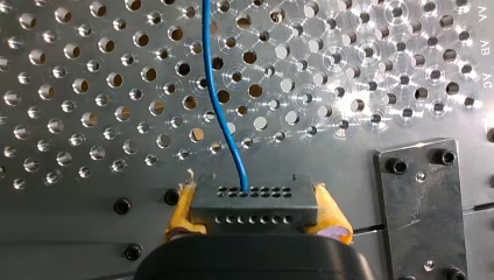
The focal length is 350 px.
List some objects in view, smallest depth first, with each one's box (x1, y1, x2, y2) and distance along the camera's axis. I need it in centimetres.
- black bolt: [113, 197, 132, 215], 21.5 cm
- black bolt: [435, 149, 457, 166], 21.6 cm
- black bolt: [163, 189, 179, 205], 21.6 cm
- black bolt: [386, 159, 408, 175], 21.7 cm
- black bolt: [123, 244, 142, 261], 21.9 cm
- black metal plate: [375, 140, 466, 280], 22.2 cm

